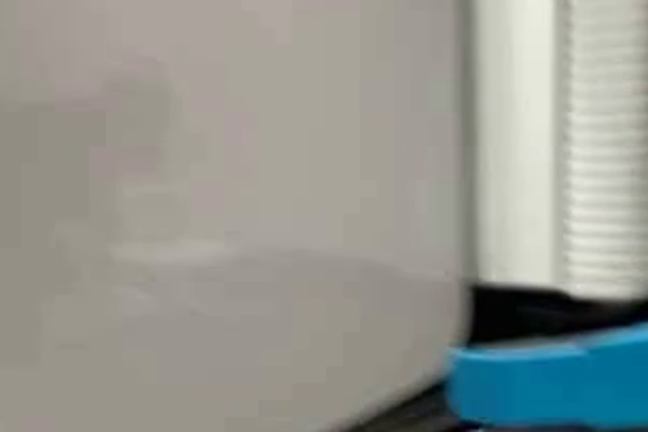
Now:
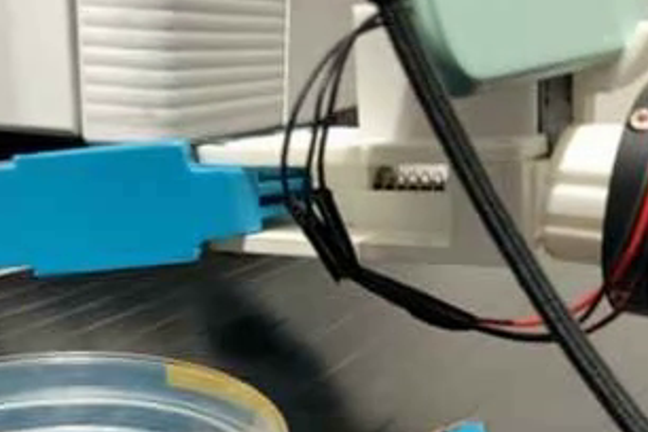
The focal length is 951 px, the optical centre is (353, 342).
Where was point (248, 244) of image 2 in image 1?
out of view
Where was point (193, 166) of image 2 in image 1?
out of view
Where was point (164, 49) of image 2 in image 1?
[638, 221]
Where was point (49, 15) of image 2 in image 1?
[544, 199]
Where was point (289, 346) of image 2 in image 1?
out of view
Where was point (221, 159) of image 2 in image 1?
out of view
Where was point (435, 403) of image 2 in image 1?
out of view
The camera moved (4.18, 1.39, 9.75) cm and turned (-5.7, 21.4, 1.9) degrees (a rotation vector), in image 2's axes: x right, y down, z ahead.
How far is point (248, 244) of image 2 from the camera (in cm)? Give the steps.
Match in image 1: out of view, so can't triangulate
Depth ~ 28.0 cm
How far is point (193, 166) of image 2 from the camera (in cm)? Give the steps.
Match in image 1: out of view, so can't triangulate
Depth ~ 27.4 cm
